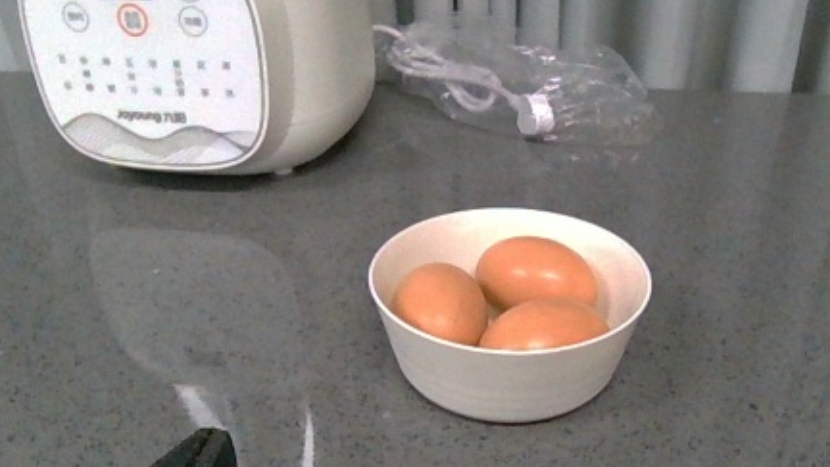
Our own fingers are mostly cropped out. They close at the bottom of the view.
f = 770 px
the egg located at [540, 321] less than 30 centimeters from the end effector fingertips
yes
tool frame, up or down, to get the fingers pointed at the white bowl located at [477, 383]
down
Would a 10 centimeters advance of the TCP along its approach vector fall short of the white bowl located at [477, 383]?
yes
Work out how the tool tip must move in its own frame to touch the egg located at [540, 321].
right by 1.9 centimeters, then down by 9.4 centimeters, then forward by 17.4 centimeters
